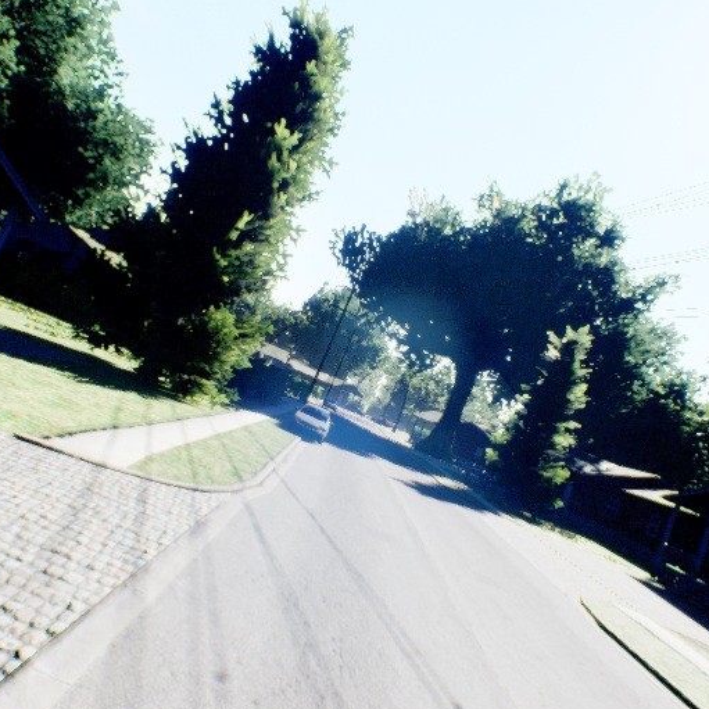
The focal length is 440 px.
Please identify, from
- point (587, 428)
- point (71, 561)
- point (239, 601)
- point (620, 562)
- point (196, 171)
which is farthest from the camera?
point (587, 428)

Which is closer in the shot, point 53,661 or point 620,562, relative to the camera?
point 53,661

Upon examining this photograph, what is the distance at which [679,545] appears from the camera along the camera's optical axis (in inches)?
1151

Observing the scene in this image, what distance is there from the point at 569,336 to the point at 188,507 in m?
30.4

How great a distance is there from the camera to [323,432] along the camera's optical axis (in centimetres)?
2186

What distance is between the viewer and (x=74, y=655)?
336 cm

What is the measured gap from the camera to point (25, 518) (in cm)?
489

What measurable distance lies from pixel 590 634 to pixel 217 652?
29.2ft

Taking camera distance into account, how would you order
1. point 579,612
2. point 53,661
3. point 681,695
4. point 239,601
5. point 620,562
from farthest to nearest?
point 620,562, point 579,612, point 681,695, point 239,601, point 53,661

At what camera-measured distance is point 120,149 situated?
25.8 m

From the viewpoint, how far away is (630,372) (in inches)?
1954

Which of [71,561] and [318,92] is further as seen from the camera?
[318,92]

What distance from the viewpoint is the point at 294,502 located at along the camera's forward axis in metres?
10.0

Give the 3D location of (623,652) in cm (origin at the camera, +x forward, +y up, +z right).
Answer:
(897, -628, 566)

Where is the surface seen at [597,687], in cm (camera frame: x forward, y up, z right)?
(669, -524, 382)

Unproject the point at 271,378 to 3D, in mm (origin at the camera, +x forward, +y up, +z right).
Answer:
(33518, -1853, -6239)

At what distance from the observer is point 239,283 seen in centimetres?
1886

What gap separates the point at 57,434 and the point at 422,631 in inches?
273

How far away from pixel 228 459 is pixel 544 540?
17313 mm

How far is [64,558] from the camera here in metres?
4.49

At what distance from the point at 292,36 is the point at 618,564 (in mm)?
30965

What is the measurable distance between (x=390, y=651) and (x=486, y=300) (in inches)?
1966

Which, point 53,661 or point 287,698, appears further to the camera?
point 287,698
